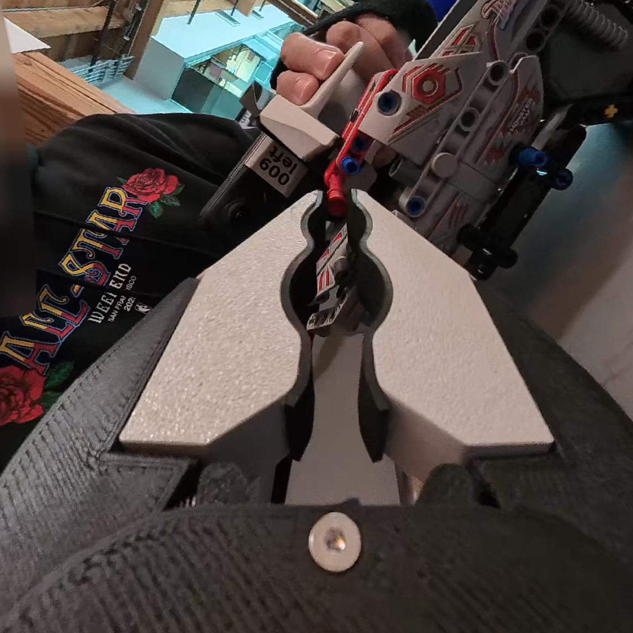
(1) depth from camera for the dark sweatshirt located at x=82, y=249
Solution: ~39.6 cm
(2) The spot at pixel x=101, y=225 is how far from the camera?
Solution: ~40.7 cm
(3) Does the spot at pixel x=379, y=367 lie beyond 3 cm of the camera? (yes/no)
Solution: yes
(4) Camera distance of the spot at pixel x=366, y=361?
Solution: ~7.8 cm
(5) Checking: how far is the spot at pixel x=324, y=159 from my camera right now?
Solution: ~20.9 cm
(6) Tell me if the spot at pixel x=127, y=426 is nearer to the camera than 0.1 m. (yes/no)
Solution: yes
